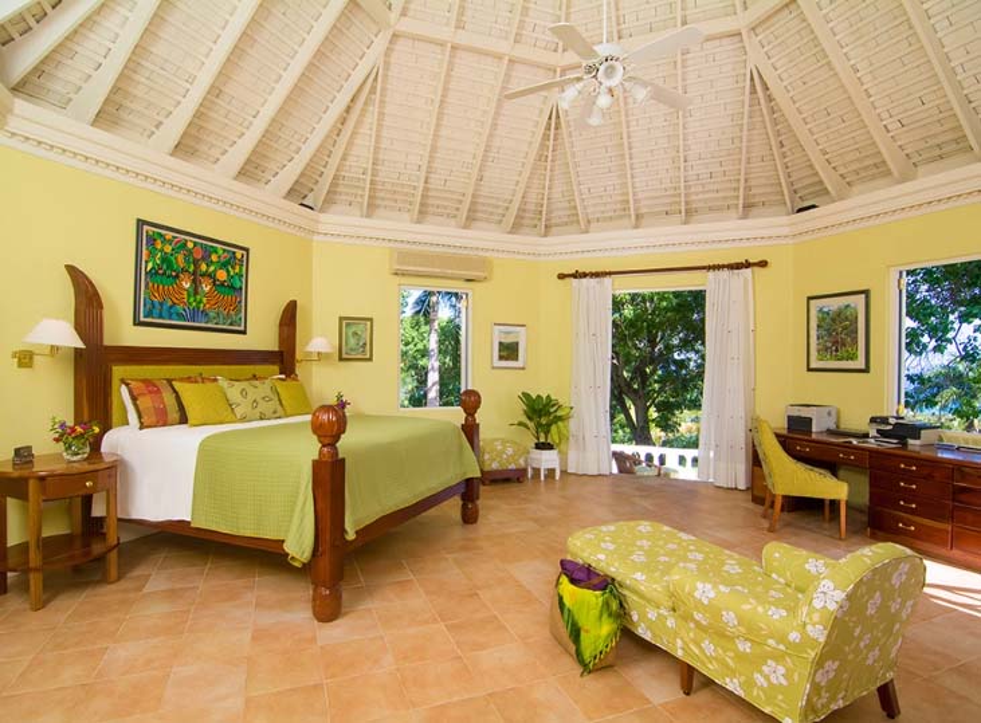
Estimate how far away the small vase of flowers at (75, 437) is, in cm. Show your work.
Endpoints: (50, 431), (100, 431)
Physical span ≈ 32.3 cm
Apparent span = 100 - 50 = 50 px
Focal length ≈ 510 px
Distance = focal length · physical span / apparent span = 510 · 32.3 / 50 = 329.5 cm
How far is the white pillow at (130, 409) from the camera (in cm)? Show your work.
Endpoints: (123, 383), (135, 429)
Physical span ≈ 35.7 cm
Apparent span = √((135 - 123)² + (429 - 383)²) = 48 px
Distance = focal length · physical span / apparent span = 510 · 35.7 / 48 = 379.3 cm
